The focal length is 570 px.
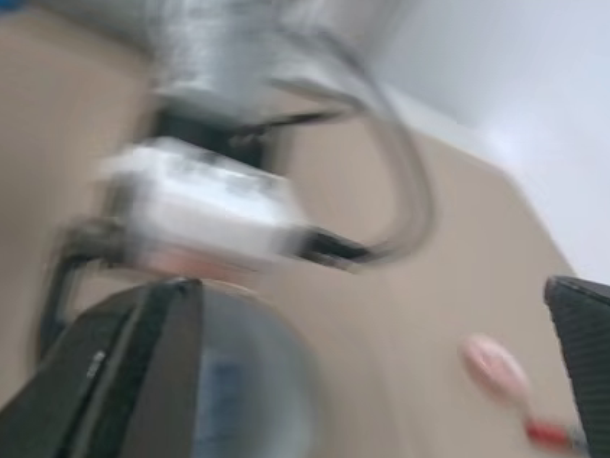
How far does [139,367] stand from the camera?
68 mm

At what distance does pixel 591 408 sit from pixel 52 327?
181 millimetres

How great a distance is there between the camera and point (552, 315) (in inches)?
3.95

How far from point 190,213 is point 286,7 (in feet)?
0.421

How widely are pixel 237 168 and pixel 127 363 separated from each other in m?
0.157

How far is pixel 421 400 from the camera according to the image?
0.389 metres

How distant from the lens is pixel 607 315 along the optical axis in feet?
0.265

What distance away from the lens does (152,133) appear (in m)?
0.232

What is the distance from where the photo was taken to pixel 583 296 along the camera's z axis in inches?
3.51

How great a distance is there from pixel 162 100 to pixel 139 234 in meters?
0.081

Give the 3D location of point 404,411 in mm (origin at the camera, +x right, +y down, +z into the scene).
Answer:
(66, 121, 373)

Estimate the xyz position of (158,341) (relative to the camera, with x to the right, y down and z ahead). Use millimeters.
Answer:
(-19, 15, 74)

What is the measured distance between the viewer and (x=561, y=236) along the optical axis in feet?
2.468

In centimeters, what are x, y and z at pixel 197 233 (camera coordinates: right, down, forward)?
(-3.3, 0.1, 17.4)

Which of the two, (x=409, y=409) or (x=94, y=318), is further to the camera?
(x=409, y=409)

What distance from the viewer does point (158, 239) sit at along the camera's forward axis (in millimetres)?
176

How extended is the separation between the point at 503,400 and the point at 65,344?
435 mm

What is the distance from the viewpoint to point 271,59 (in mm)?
251

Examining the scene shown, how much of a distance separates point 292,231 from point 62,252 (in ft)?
0.302
